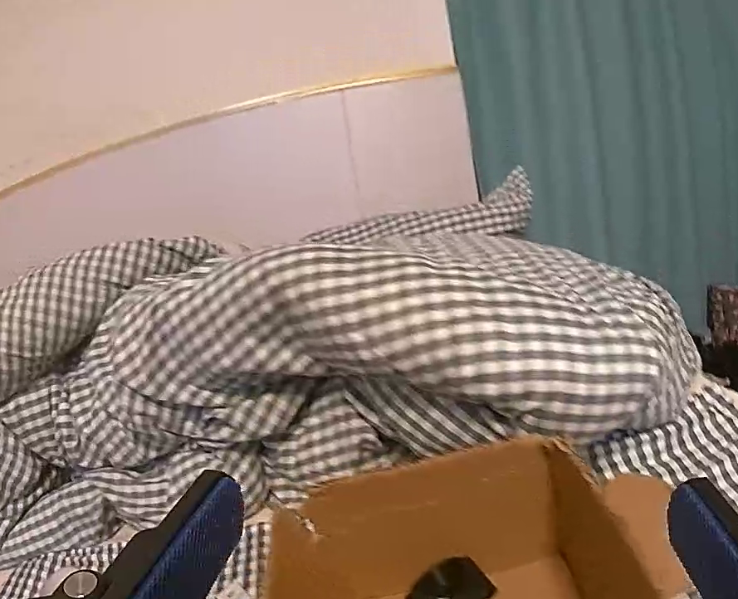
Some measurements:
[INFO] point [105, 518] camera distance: 62 centimetres
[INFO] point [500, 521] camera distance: 42 centimetres
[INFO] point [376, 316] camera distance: 47 centimetres
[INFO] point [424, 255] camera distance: 53 centimetres
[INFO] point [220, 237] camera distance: 141 centimetres
